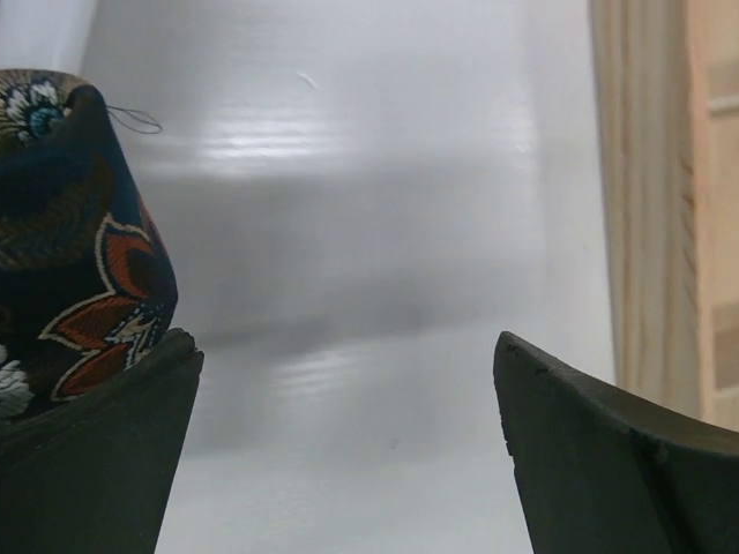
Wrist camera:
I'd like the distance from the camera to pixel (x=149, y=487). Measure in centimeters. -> 11.3
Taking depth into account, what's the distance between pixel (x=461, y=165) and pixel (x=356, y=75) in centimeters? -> 5.5
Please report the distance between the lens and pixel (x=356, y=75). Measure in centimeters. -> 19.3
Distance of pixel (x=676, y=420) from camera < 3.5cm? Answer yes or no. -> No.
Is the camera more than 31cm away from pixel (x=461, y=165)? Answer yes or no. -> No.
